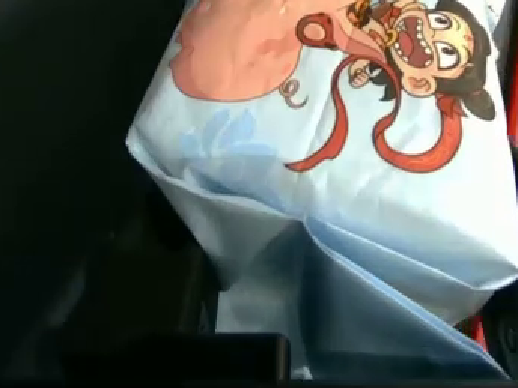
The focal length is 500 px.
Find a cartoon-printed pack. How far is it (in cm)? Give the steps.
Location: (318, 134)
Endpoints: (141, 104), (501, 115)
Apparent size = √((501 − 141)² + (115 − 104)²) = 360 px
Real size ≈ 6.4 cm
Depth = focal length × real size / apparent size = 500 × 6.4 / 360 = 8.9 cm
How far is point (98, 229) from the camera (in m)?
0.199
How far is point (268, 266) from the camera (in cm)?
8.2
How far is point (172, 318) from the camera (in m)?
0.072
